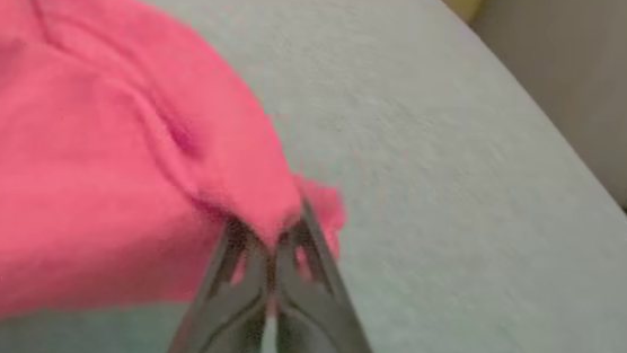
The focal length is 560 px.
point x=349, y=82 distance from viewpoint (cm): 28.8
farther item, point x=544, y=81 vs point x=420, y=52: point x=544, y=81
range to point x=533, y=5 (cm): 63.3
how much farther point x=542, y=6 is than point x=353, y=152 (cm): 37.1
point x=415, y=87 range from camera (cm): 30.8
